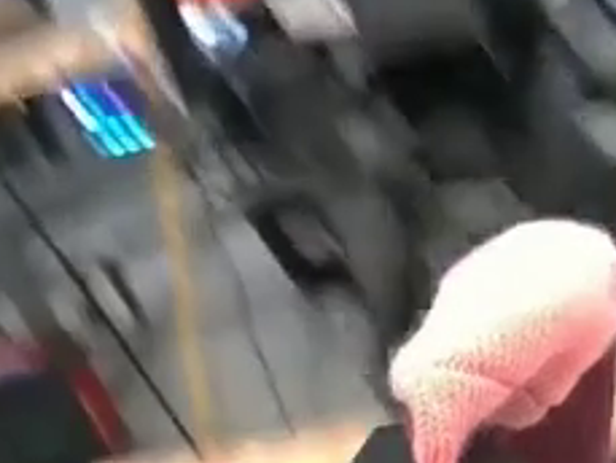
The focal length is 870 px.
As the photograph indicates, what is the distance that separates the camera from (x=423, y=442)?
0.294 ft

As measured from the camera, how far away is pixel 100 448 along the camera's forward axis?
2.28m

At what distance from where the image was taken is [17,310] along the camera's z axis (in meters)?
2.76

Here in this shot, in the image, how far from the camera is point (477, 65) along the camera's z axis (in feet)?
0.99

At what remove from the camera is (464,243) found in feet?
1.06

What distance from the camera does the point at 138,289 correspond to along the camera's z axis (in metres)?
3.35

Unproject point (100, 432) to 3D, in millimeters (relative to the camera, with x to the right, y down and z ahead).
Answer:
(-538, 527, 2269)

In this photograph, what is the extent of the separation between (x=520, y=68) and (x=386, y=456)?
0.768ft

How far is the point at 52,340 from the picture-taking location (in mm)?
2335

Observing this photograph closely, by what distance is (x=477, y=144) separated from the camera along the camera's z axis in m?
0.31

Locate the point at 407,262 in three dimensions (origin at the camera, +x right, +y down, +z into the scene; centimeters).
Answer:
(3.7, 1.2, 31.7)
